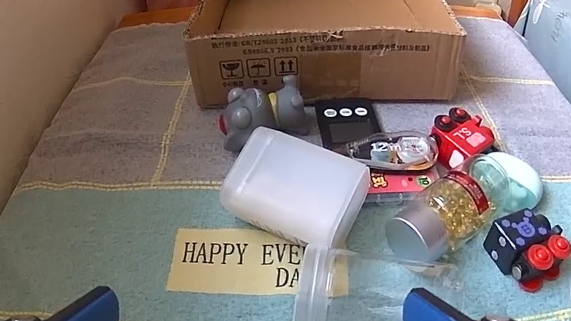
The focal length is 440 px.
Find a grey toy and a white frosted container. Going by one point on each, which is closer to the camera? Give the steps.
Grey toy: at (248, 110), depth ~ 35.0 cm
White frosted container: at (288, 186), depth ~ 27.9 cm
Depths: 27.9 < 35.0
Answer: white frosted container
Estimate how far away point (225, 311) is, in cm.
26.8
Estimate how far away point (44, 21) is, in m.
0.413
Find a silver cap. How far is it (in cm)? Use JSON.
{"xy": [418, 237], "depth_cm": 25.0}
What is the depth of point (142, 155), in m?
0.374
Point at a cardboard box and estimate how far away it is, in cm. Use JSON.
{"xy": [379, 41], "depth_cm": 35.2}
